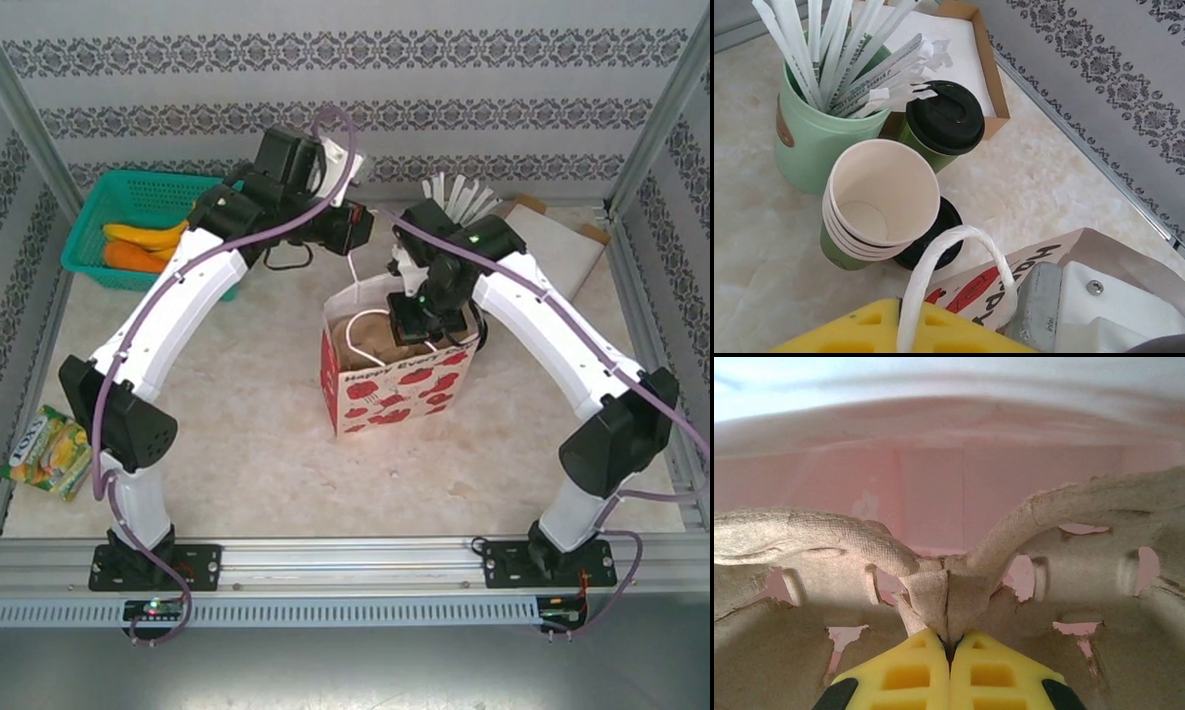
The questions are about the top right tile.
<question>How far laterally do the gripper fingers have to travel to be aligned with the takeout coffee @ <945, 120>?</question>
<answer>Right by 0.04 m</answer>
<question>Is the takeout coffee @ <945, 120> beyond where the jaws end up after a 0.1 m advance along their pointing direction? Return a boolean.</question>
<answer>True</answer>
